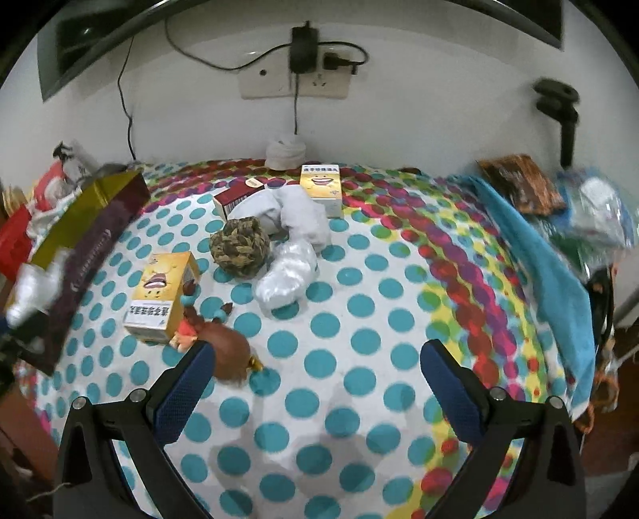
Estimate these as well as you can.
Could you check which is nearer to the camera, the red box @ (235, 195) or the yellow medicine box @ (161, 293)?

the yellow medicine box

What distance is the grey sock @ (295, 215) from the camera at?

approx. 231 millimeters

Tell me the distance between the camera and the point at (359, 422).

approx. 151 millimeters

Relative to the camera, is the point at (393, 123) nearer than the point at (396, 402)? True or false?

false

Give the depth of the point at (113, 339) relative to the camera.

approx. 179 millimeters

